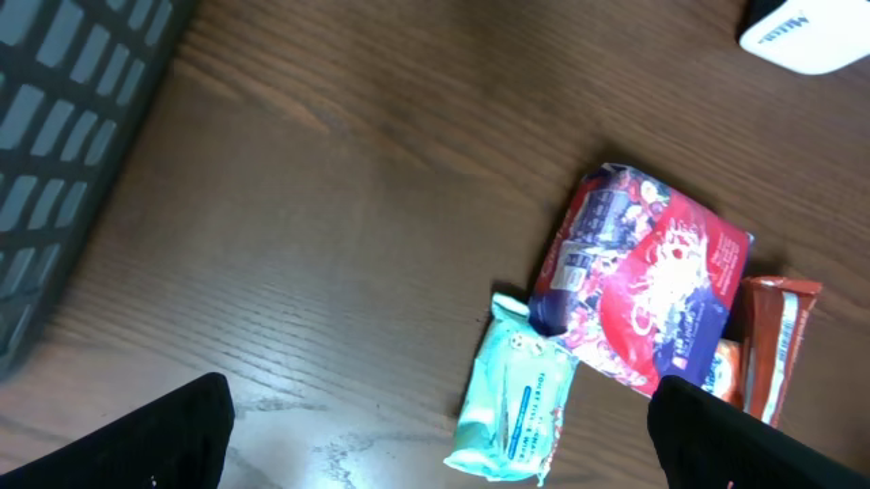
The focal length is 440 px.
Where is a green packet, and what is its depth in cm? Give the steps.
Position in the image: (509, 428)
Endpoints: (471, 380), (563, 407)
Size in the image = √((563 − 471)² + (407 − 380)²) = 96 px
Real size ≈ 6.5 cm
Depth = focal length × real size ÷ size in the image = 440 × 6.5 ÷ 96 = 29.8 cm
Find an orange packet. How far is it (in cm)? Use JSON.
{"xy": [780, 298], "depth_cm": 32.9}
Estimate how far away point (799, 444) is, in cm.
6.5
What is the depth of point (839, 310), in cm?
37.8
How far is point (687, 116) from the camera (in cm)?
34.8
